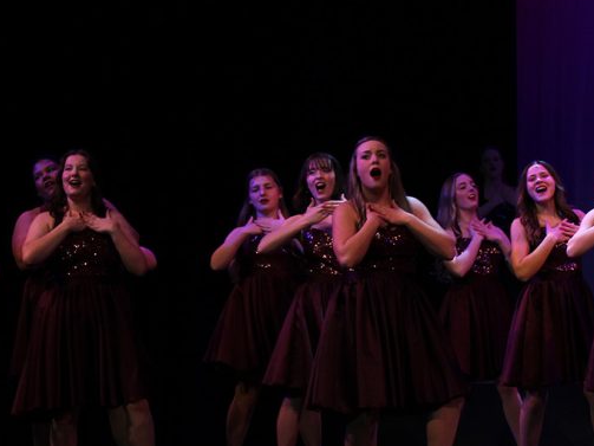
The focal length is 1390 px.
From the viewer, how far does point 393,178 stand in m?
5.41

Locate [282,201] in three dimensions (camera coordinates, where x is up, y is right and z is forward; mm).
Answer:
(109, -72, 7248)

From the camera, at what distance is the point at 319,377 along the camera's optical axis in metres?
5.33

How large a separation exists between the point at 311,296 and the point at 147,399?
110 cm

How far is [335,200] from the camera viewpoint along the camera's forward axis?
6298 mm

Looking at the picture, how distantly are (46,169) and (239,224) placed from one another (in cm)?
102

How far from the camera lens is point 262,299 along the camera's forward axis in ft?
23.2

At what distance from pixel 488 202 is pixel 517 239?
7.89 feet

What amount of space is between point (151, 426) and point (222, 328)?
1339 millimetres

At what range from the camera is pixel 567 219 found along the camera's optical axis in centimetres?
657

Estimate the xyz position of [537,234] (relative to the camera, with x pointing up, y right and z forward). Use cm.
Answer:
(-5, 113, 648)

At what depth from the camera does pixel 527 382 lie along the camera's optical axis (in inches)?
257

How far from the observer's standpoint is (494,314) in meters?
7.45

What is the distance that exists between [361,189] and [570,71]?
18.4 ft

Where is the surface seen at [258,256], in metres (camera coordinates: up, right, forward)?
(-0.17, -0.20, 7.16)

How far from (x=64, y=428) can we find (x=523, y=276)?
2.10m

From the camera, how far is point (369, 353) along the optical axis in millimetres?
5215

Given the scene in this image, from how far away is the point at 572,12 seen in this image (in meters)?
10.5
